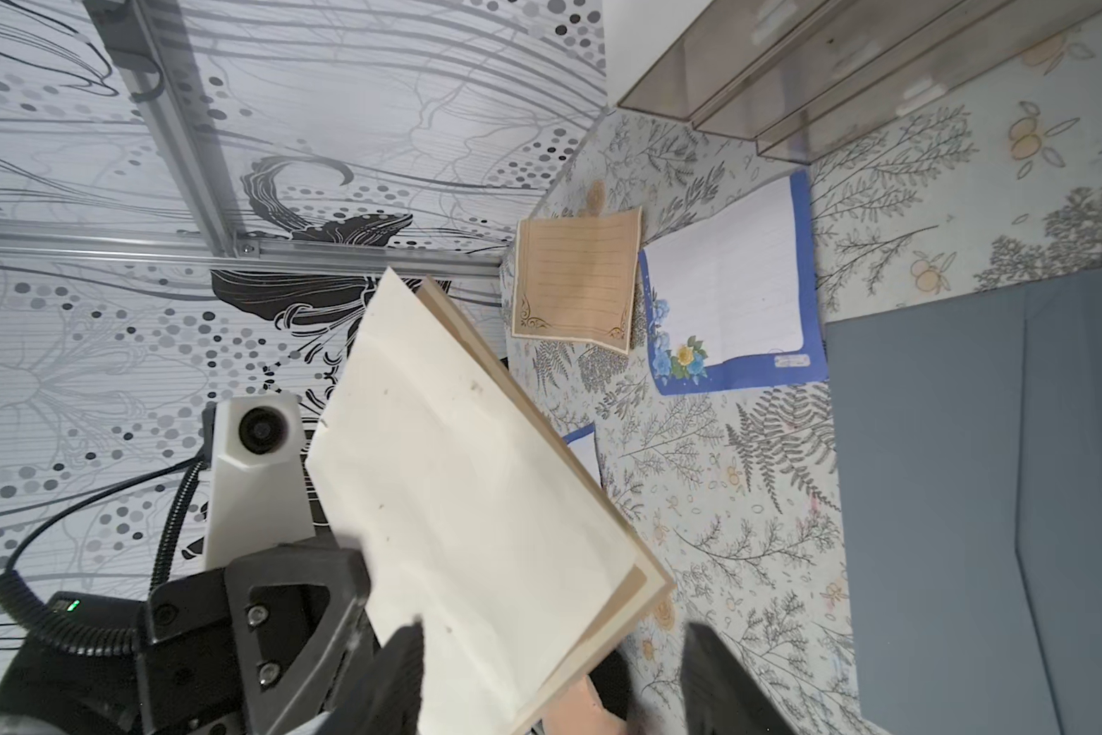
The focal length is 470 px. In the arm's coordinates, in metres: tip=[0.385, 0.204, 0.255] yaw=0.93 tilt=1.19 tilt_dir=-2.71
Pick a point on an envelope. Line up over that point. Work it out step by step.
Envelope: at (1041, 537)
Going straight down, the gripper lands at: (1093, 517)
Gap right in the image: about -0.016 m
Gap up in the image: about -0.012 m
Image right, in the arm's axes = (cos(yaw), sin(yaw)) = (cos(0.93), sin(0.93)) = (0.598, 0.802)
Image up, in the arm's axes = (-sin(yaw), cos(yaw)) = (-0.802, 0.598)
Move = gap right * image right + gap up * image up = -0.016 * (0.598, 0.802) + (-0.012) * (-0.802, 0.598) = (0.000, -0.020) m
Goal = tip + move = (0.385, 0.204) + (0.000, -0.020) = (0.385, 0.184) m
Length of the move = sqrt(0.000^2 + (-0.020)^2) = 0.02000 m
Lined up to begin with (within 0.02 m)? 0.02000 >= 0.02, so no
